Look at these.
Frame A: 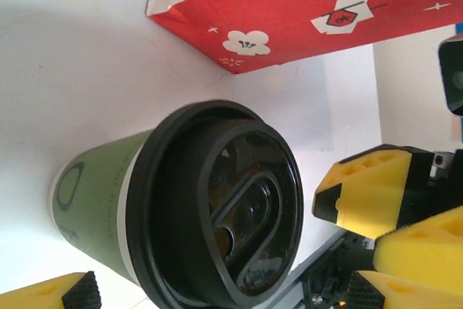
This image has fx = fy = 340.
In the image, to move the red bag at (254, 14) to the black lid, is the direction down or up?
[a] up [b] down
b

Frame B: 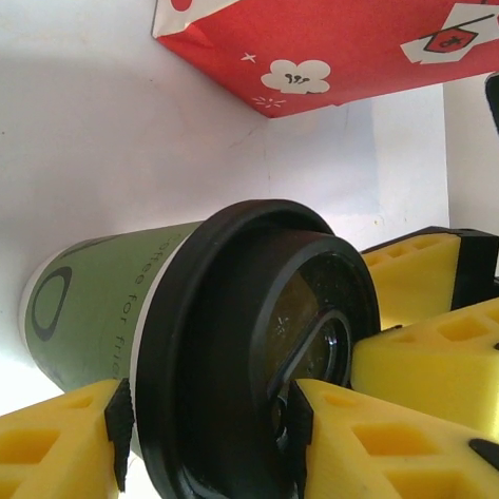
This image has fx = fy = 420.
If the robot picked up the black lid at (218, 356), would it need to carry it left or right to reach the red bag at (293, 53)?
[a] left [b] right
b

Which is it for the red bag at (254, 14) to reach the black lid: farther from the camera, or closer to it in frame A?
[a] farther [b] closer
b

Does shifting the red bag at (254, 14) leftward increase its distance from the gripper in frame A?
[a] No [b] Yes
a

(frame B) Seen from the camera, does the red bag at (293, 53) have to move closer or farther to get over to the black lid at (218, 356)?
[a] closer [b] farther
a

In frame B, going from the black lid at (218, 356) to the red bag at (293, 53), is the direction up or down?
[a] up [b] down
a

